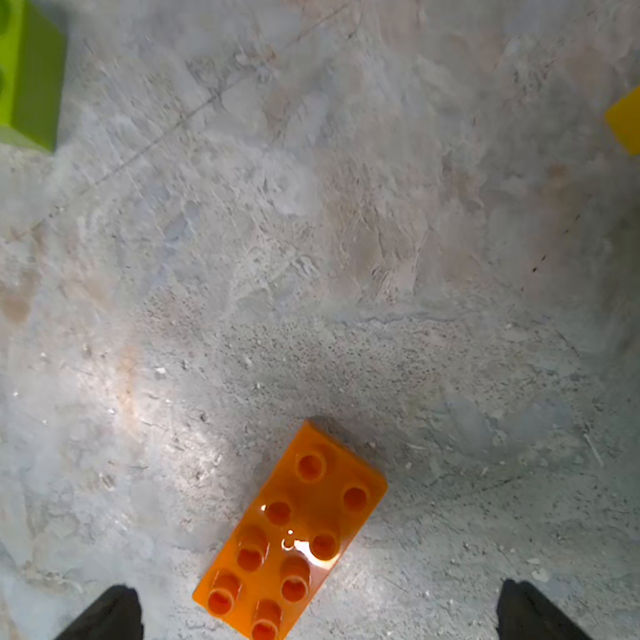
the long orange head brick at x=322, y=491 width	3.0 cm
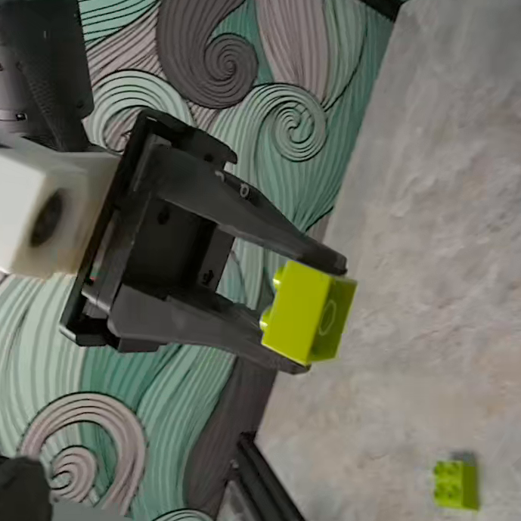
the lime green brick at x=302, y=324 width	3.1 cm
